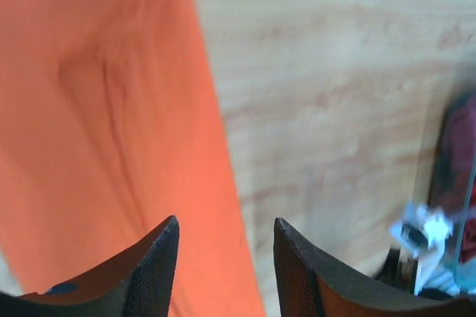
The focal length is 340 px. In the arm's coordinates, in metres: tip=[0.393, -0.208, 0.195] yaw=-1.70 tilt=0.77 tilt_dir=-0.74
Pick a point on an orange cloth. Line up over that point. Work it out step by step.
Orange cloth: pixel (85, 128)
Going straight down, the gripper lands at: (127, 155)
Gap right in the picture ≈ -0.034 m
Gap up in the picture ≈ 0.027 m
Picture right, in the arm's axes = (cos(yaw), sin(yaw)) = (cos(-1.70), sin(-1.70)) = (-0.129, -0.992)
Picture up, in the arm's axes = (-sin(yaw), cos(yaw)) = (0.992, -0.129)
Move = gap right · picture right + gap up · picture up = -0.034 · (-0.129, -0.992) + 0.027 · (0.992, -0.129) = (0.031, 0.030) m
Goal = tip + move = (0.393, -0.208) + (0.031, 0.030) = (0.424, -0.178) m
Distance to move = √(0.031² + 0.030²) = 0.043 m
Lined up already (within 0.02 m)? 0.043 ≥ 0.02, so no
